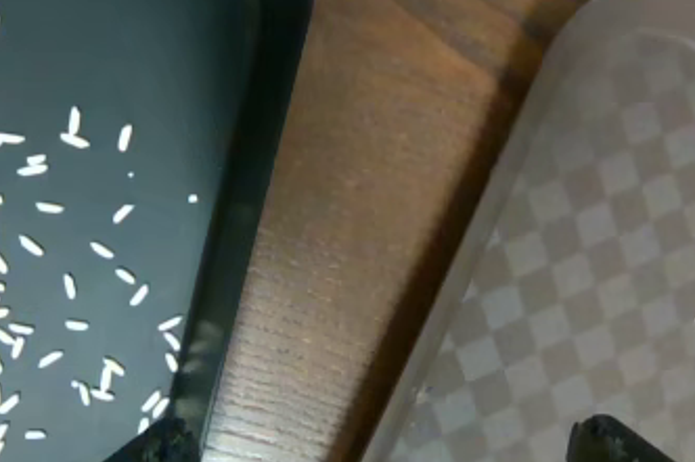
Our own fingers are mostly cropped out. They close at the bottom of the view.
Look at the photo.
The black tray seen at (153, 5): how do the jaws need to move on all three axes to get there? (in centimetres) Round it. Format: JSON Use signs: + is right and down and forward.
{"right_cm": -6, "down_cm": -4, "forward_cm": 11}

